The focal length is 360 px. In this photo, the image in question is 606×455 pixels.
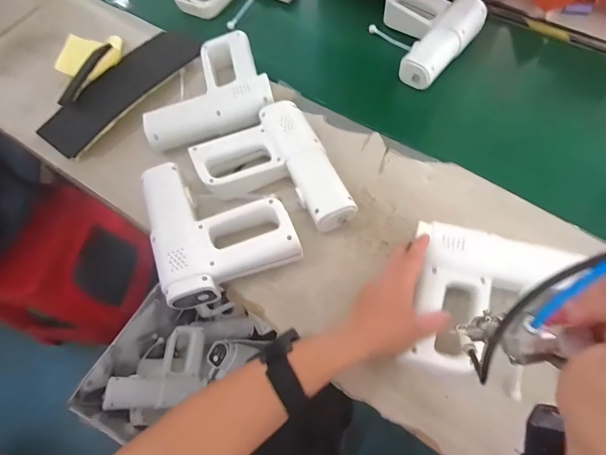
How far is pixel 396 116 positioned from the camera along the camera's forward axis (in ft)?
2.69

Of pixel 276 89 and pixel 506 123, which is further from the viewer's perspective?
pixel 506 123

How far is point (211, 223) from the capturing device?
19.79 inches

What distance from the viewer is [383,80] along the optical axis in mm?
792

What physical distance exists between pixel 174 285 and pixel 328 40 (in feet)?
2.21

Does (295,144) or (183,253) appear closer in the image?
(183,253)

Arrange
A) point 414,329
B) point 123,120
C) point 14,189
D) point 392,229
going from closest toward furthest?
point 414,329 < point 392,229 < point 123,120 < point 14,189

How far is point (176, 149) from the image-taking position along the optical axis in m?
0.61

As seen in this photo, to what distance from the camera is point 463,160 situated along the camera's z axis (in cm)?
83.6

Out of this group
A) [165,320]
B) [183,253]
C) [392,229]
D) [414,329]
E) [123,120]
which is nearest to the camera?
[414,329]

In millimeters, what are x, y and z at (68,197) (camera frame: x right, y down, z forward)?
(-544, -70, 872)

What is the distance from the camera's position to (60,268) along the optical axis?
0.90 m

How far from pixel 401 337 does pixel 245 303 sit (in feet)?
0.70

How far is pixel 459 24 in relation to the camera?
0.64m

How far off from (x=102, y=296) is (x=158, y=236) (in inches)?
27.51

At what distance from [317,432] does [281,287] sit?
0.29m

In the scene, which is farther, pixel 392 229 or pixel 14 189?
pixel 14 189

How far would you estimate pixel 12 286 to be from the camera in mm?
861

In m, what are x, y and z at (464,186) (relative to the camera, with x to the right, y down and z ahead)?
(0.243, -0.061, 0.538)

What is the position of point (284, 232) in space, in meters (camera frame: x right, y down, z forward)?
(-0.024, 0.006, 0.473)

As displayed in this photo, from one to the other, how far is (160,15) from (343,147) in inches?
31.10

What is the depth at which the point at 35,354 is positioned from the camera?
126.1cm

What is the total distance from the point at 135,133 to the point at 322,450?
63.2 cm
